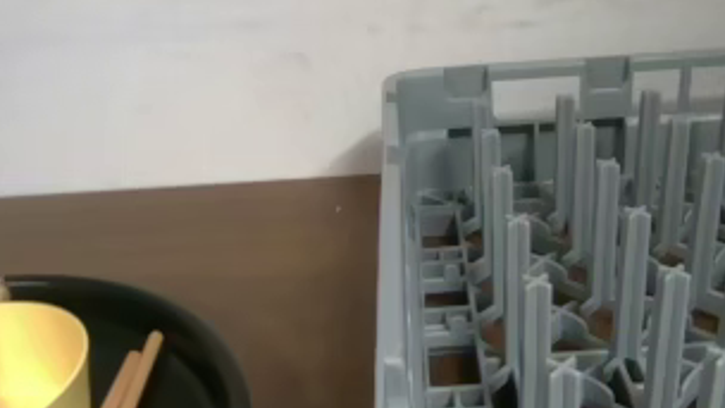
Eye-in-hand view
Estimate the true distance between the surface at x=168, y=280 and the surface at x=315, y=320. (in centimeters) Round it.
12 centimeters
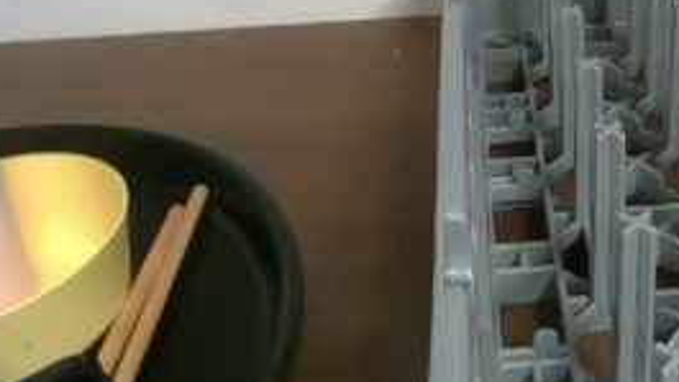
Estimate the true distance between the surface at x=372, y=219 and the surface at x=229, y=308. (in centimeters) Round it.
8 centimeters
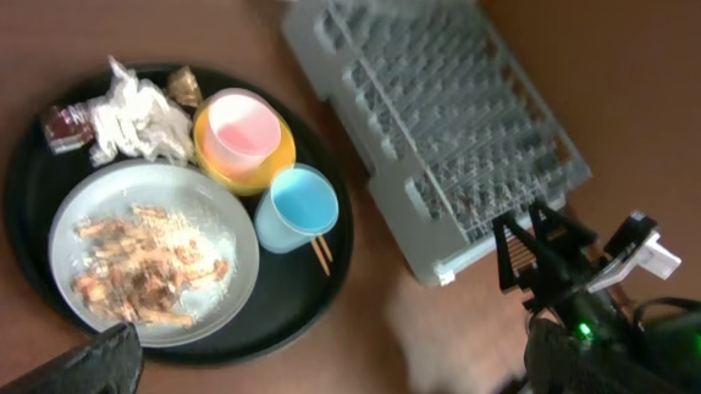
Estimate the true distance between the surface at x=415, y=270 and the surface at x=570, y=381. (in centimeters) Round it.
50 centimeters
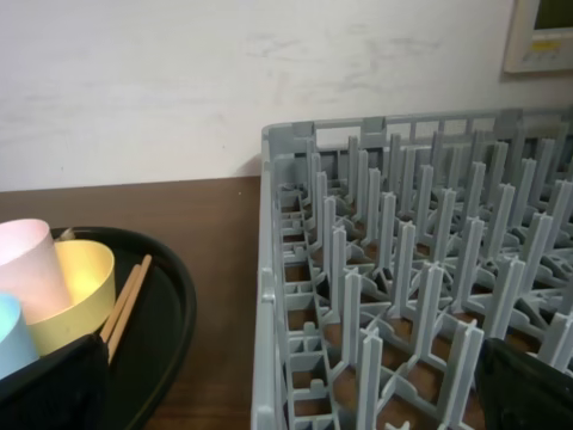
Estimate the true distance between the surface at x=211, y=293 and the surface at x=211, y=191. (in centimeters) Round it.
24 centimeters
